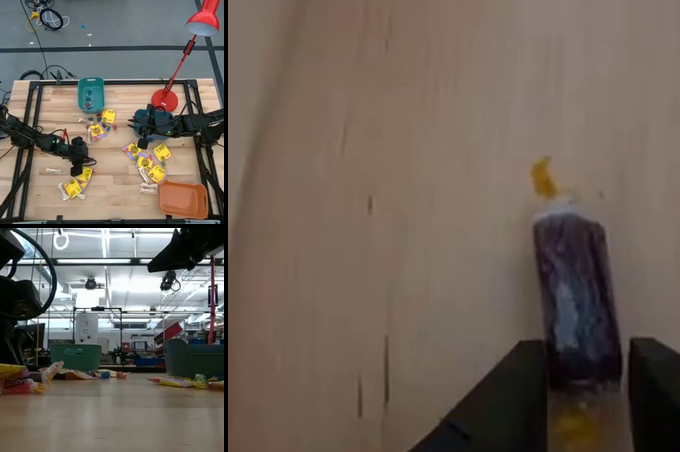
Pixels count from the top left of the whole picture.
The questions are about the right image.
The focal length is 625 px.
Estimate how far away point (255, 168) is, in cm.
11.7
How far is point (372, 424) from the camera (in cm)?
10.7
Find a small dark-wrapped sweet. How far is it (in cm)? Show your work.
Position in the image: (574, 287)
Edges: (566, 196), (594, 437)
Size in the image = sqrt((594 - 566)**2 + (437 - 196)**2) = 243 px
True size ~ 4.5 cm
Depth = focal length * true size / size in the image = 625 * 4.5 / 243 = 11.6 cm
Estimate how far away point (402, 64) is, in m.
0.127
